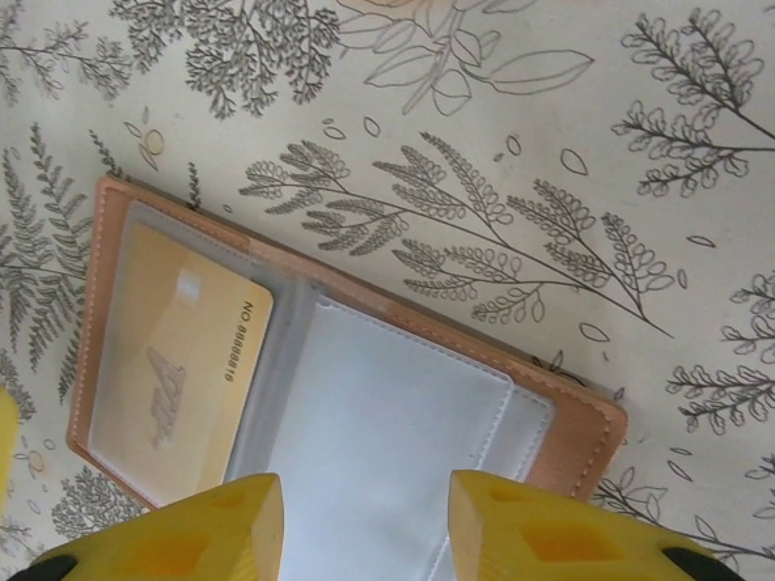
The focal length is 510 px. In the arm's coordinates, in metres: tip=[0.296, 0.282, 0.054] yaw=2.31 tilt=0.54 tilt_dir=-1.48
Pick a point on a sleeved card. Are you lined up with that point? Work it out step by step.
Sleeved card: pixel (187, 368)
Where the gripper would land: (426, 430)
Gap right in the picture ≈ -0.076 m
Gap up in the picture ≈ 0.009 m
Picture right, in the arm's axes = (cos(yaw), sin(yaw)) = (cos(2.31), sin(2.31)) = (-0.674, 0.739)
Picture up, in the arm's axes = (-sin(yaw), cos(yaw)) = (-0.739, -0.674)
Move = gap right × picture right + gap up × picture up = -0.076 × (-0.674, 0.739) + 0.009 × (-0.739, -0.674) = (0.045, -0.062) m
Target = tip + move = (0.296, 0.282) + (0.045, -0.062) = (0.341, 0.220) m
Length of the move = √(0.045² + (-0.062)²) = 0.077 m
Lined up (within 0.02 m)? 0.077 ≥ 0.02, so no
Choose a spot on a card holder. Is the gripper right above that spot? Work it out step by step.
Card holder: pixel (566, 446)
Where the gripper would land: (426, 430)
Gap right in the picture ≈ 0.032 m
Gap up in the picture ≈ -0.002 m
Picture right, in the arm's axes = (cos(yaw), sin(yaw)) = (cos(2.31), sin(2.31)) = (-0.674, 0.739)
Picture up, in the arm's axes = (-sin(yaw), cos(yaw)) = (-0.739, -0.674)
Move = gap right × picture right + gap up × picture up = 0.032 × (-0.674, 0.739) + (-0.002) × (-0.739, -0.674) = (-0.020, 0.025) m
Target = tip + move = (0.296, 0.282) + (-0.020, 0.025) = (0.276, 0.307) m
Length of the move = √((-0.020)² + 0.025²) = 0.032 m
Lined up (within 0.02 m)? 0.032 ≥ 0.02, so no
